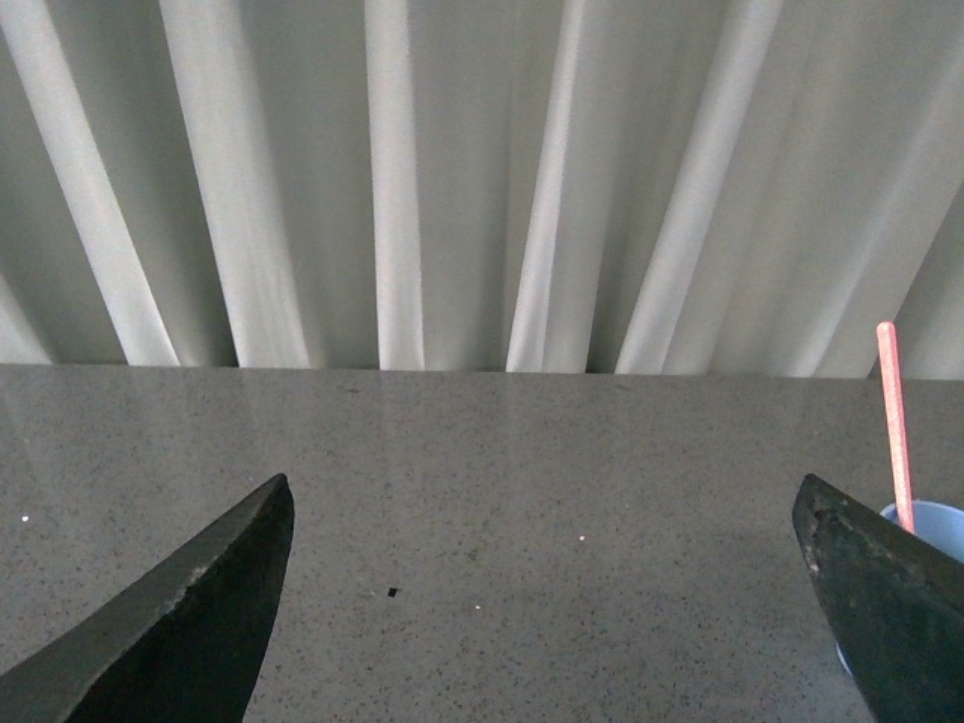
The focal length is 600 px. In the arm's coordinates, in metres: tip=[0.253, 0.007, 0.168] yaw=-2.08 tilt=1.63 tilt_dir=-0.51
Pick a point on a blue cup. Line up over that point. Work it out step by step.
Blue cup: at (939, 523)
Spot straight below the gripper: below the picture
Gap right in the picture: about 0.243 m
Gap up in the picture: about 0.168 m
Picture right, in the arm's axes = (cos(yaw), sin(yaw)) = (cos(-2.08), sin(-2.08)) = (-0.487, -0.873)
Picture up, in the arm's axes = (-sin(yaw), cos(yaw)) = (0.873, -0.487)
Move = gap right * picture right + gap up * picture up = 0.243 * (-0.487, -0.873) + 0.168 * (0.873, -0.487) = (0.028, -0.294) m
Goal = tip + move = (0.253, 0.007) + (0.028, -0.294) = (0.281, -0.287) m
Distance to move = sqrt(0.028^2 + (-0.294)^2) = 0.295 m
Lined up already (within 0.02 m)? 0.295 >= 0.02, so no
